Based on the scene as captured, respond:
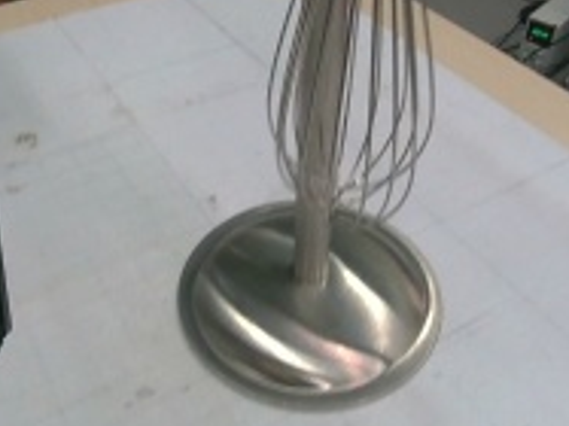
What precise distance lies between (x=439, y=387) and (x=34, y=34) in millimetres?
473

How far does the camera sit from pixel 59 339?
354 millimetres

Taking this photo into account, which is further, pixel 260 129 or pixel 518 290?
pixel 260 129

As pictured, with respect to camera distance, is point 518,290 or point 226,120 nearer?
point 518,290

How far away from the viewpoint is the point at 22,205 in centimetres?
42.9

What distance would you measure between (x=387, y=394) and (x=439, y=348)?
0.041m

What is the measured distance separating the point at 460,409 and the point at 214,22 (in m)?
0.420

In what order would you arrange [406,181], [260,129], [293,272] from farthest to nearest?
[260,129], [406,181], [293,272]

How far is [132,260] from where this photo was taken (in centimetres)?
39.5

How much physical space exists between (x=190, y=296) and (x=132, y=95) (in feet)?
0.713

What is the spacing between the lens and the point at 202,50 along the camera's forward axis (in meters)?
0.575

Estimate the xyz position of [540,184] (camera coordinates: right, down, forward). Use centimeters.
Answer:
(17.0, -2.0, 45.2)

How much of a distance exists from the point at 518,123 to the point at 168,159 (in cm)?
26.0

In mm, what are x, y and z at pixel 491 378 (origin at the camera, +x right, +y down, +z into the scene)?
(104, 83, 345)

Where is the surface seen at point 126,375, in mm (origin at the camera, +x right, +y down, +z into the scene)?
(-81, 83, 339)

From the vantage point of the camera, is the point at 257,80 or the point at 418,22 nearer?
the point at 257,80

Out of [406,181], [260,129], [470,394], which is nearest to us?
[470,394]

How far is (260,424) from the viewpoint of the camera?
1.058ft

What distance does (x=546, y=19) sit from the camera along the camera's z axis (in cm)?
162.9

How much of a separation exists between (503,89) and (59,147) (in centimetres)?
34.8

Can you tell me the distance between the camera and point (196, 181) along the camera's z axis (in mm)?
448

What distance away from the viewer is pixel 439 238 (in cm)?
41.3

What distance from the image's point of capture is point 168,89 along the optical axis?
1.736 ft
